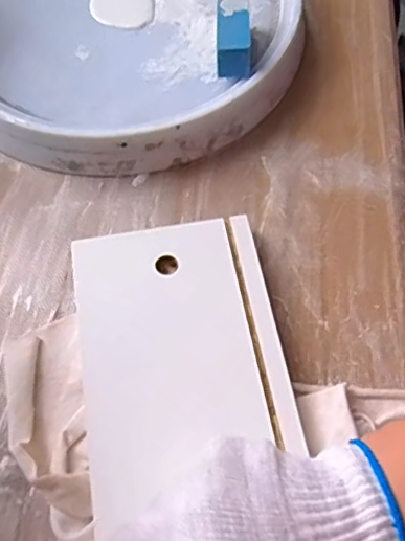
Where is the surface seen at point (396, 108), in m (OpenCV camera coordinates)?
(0.151, -0.127, 0.461)

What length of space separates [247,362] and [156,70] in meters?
0.246

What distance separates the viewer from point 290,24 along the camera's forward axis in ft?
1.504

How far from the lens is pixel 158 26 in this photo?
0.481m

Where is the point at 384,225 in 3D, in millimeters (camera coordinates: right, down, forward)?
(127, -31, 407)

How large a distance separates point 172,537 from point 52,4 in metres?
0.431

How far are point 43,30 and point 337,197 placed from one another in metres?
0.271

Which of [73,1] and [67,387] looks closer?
[67,387]

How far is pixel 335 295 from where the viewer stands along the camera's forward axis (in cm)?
38.3

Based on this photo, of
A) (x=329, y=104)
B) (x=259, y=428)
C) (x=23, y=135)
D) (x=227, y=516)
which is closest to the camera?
(x=227, y=516)

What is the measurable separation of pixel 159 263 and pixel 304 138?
158mm

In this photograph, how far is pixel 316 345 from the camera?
0.367 meters

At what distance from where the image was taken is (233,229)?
388 mm

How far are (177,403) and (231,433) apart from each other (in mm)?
35

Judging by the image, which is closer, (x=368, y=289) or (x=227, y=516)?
(x=227, y=516)

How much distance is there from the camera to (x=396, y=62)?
0.491 metres

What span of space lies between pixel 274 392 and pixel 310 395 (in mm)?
26

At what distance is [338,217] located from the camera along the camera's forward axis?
410mm

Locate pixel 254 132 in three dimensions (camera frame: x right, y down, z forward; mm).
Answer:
(40, -106, 454)

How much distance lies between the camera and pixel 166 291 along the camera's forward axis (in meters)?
0.368

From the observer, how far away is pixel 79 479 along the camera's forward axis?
0.313 metres

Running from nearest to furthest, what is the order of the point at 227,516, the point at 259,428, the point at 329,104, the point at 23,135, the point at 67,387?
the point at 227,516 → the point at 259,428 → the point at 67,387 → the point at 23,135 → the point at 329,104

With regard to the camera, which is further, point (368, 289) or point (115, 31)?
point (115, 31)
